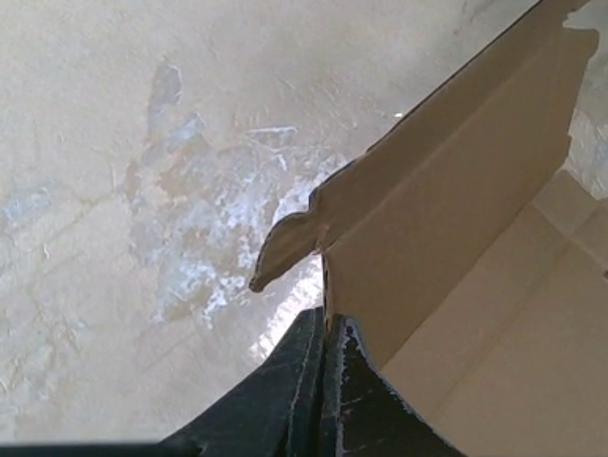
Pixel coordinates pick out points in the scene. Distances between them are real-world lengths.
Prompt: Can you measure the spot at [440, 315] to the spot at [3, 281]? Round it. Answer in a sentence.
Response: distance from the spot at [440, 315] to the spot at [3, 281] is roughly 18 centimeters

Prompt: camera to the spot at [170, 29] distance pls
Round it. Answer in a sentence.
Response: The camera is separated from the spot at [170, 29] by 29 centimeters.

Prompt: What is the distance between the spot at [199, 390] and the spot at [418, 5], measured point to point? Round it. Answer in a sentence.
Response: The spot at [199, 390] and the spot at [418, 5] sit about 20 centimeters from each other.

Prompt: Work out which of the spot at [372, 60] and the spot at [440, 315] is closer to the camera. Answer in a sentence.
Response: Looking at the spot at [372, 60] and the spot at [440, 315], the camera sits closer to the spot at [440, 315].

Prompt: From this vantage point, how far off is the spot at [418, 5]? Round it. Answer in a sentence.
Response: The spot at [418, 5] lies at roughly 29 centimeters from the camera.

Prompt: How far back from the lens is the spot at [3, 281]? Round it. Answer in a sentence.
Response: The spot at [3, 281] lies at roughly 26 centimeters from the camera.

Prompt: More than 20 centimeters between the camera and the spot at [222, 278]? Return a boolean.
Response: true

